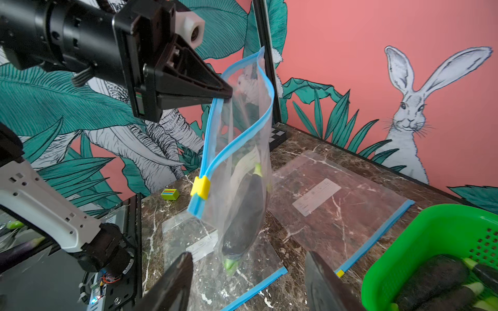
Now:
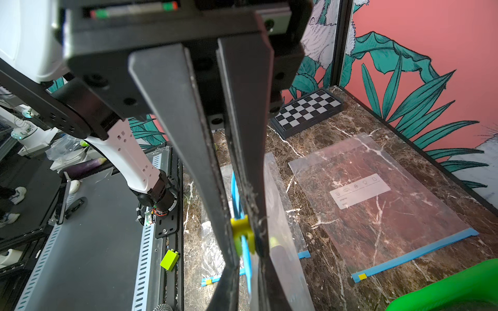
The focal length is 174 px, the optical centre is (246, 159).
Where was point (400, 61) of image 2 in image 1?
[315, 92]
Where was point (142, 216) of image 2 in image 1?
[86, 293]
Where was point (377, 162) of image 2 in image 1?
[325, 169]
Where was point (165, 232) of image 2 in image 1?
[118, 301]
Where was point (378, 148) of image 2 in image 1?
[322, 158]
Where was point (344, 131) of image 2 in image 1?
[293, 153]
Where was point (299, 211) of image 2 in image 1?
[268, 229]
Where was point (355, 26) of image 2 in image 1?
[279, 76]
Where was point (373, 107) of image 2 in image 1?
[311, 130]
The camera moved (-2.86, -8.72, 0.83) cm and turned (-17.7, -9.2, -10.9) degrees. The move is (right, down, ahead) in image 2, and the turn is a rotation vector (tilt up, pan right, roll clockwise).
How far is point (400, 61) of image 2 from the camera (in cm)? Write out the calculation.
Same point in image 1: (315, 92)
Lens distortion: small, but non-square pixels can throw off triangulation
Depth by eye ~ 49.1 cm
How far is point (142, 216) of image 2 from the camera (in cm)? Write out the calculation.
Same point in image 1: (86, 293)
Lens distortion: small, but non-square pixels can throw off triangulation
Depth by eye ~ 55.9 cm
